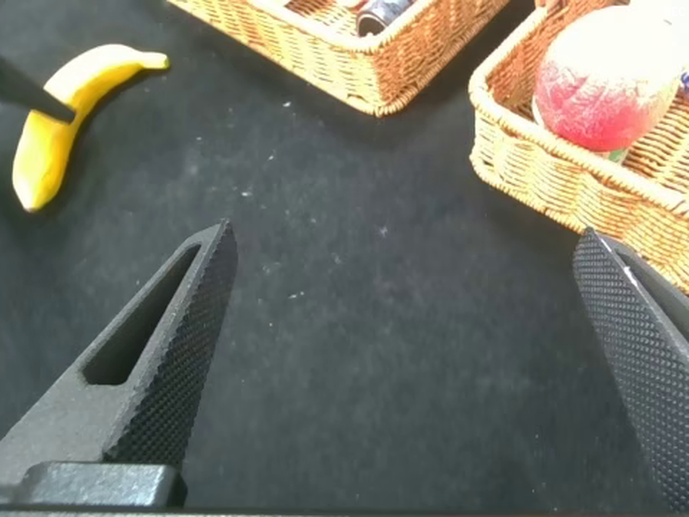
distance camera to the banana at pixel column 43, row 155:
41 centimetres
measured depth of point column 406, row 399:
26 centimetres
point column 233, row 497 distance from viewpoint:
26 centimetres
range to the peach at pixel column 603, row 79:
21 centimetres
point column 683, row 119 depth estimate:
29 centimetres
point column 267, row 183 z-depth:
37 centimetres
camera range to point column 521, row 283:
28 centimetres
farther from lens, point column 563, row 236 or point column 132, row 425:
point column 563, row 236
